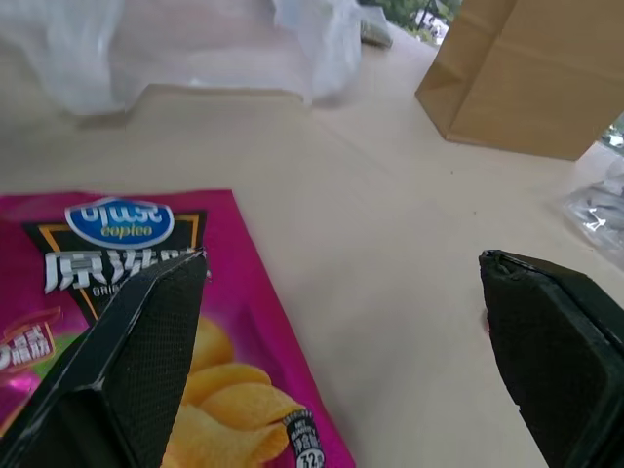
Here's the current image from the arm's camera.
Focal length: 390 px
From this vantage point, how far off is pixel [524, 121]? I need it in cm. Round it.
41 centimetres

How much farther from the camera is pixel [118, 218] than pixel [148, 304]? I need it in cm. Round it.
13 centimetres

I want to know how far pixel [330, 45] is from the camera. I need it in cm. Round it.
35 centimetres

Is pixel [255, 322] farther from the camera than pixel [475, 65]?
no

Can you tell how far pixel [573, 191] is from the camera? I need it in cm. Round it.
40 centimetres

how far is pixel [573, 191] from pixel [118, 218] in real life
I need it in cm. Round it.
43 centimetres

